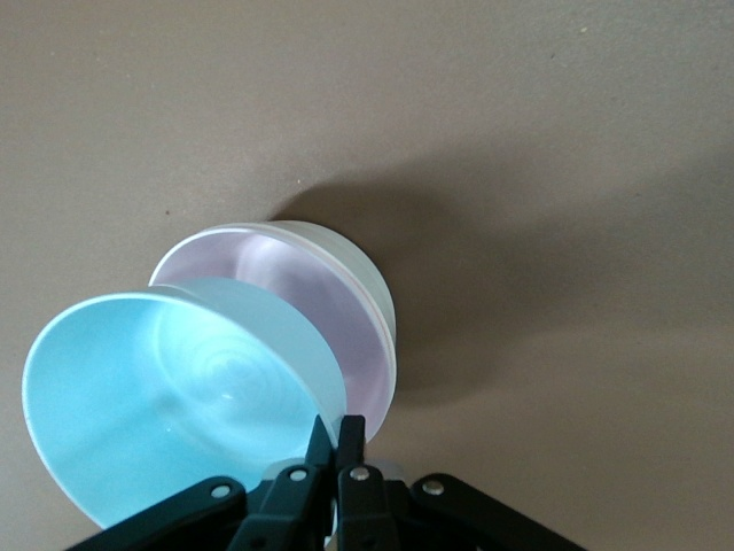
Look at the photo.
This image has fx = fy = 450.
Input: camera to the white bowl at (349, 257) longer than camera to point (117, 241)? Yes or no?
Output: No.
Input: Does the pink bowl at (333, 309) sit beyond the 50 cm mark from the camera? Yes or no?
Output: No.
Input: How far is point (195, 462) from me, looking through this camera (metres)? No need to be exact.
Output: Close to 0.20 m.
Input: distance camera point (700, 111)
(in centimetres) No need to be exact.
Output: I'd estimate 16 cm.
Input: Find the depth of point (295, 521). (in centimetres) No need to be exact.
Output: The depth is 9 cm.
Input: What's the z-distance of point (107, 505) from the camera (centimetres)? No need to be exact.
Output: Approximately 18 cm.
